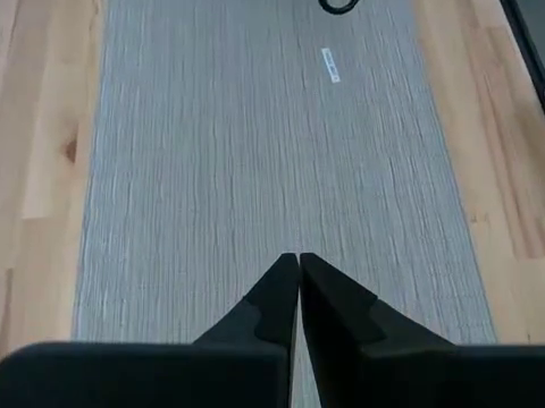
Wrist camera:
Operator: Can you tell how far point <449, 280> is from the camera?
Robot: Depth: 13.2 inches.
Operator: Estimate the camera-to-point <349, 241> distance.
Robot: It's roughly 13.5 inches from the lens.
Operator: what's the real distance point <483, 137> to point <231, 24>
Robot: Around 12.2 inches, point to point.
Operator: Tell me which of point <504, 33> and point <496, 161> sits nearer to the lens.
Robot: It looks like point <496, 161> is nearer.
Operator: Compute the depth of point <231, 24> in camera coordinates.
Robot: 17.1 inches.
